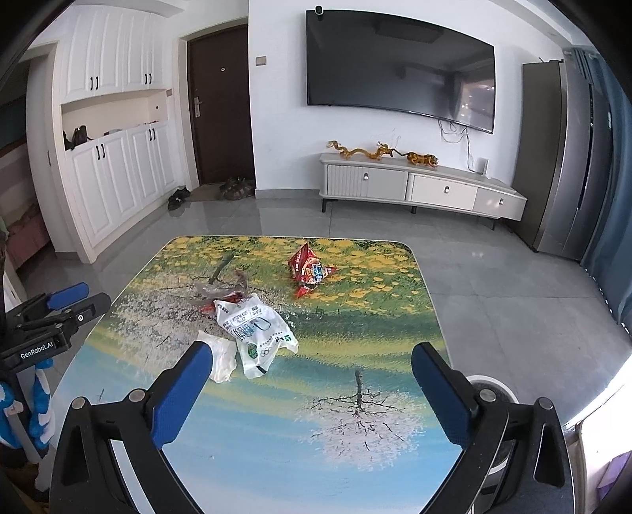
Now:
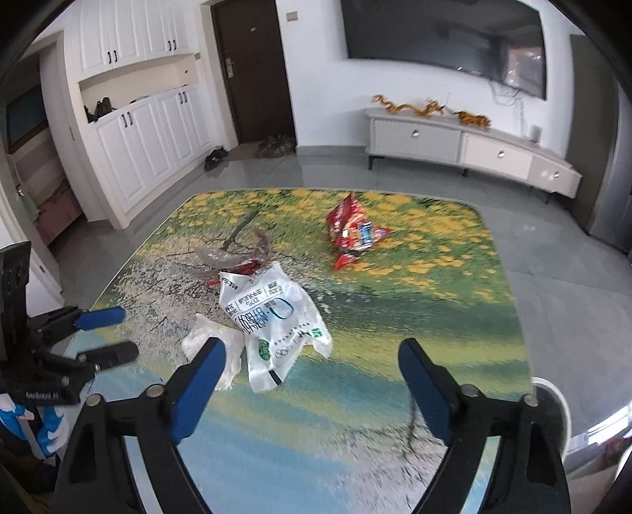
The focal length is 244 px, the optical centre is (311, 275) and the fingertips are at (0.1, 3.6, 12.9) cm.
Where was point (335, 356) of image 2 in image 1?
[301, 353]
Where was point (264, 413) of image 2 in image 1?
[254, 394]
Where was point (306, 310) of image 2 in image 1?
[279, 324]
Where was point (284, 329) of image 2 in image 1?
[265, 336]
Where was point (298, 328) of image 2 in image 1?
[275, 335]
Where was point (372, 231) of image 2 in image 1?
[322, 269]
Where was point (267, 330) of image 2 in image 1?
[254, 338]
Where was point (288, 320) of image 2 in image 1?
[267, 330]
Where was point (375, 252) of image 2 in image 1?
[325, 284]
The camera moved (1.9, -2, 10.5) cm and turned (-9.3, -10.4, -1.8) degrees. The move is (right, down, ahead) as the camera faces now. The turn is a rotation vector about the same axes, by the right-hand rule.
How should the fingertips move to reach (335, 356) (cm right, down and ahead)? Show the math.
Same point in image 1: (301, 353)
Lens distortion: small
Corrected for the turn = (301, 353) rotated by (9.3, 10.4, 1.8) degrees = (343, 312)
Parallax in y = 312 − 356 = -44 px
Pixels from centre = 312 − 275 = 37 px
Depth = (focal length × move down − pixels from centre × move ahead) / parallax = (244 × (-2) − 37 × 10.5) / (-44) = (-488 − 388.5) / (-44) = -876.5 / (-44) = 19.9 cm
Right of the camera ≈ 2.0 cm
Down from the camera ≈ 6.9 cm
From the fingertips = (right, down, depth) − fingertips = (2.0, 6.9, 19.9) − (0.1, 3.6, 12.9) = (1.9, 3.3, 7.0) cm
Between the fingers? no
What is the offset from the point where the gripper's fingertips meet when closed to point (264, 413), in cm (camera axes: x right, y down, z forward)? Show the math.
Same point in image 1: (254, 394)
Lens distortion: large, but it has little effect on this depth
Corrected for the turn = (254, 394) rotated by (9.3, 10.4, 1.8) degrees = (299, 345)
Parallax in y = 345 − 413 = -68 px
Pixels from centre = 345 − 275 = 70 px
Depth = (focal length × move down − pixels from centre × move ahead) / parallax = (244 × (-2) − 70 × 10.5) / (-68) = (-488 − 735) / (-68) = -1223 / (-68) = 18.0 cm
Right of the camera ≈ -4.0 cm
Down from the camera ≈ 11.7 cm
From the fingertips = (right, down, depth) − fingertips = (-4.0, 11.7, 18.0) − (0.1, 3.6, 12.9) = (-4.1, 8.1, 5.1) cm
Between the fingers? no
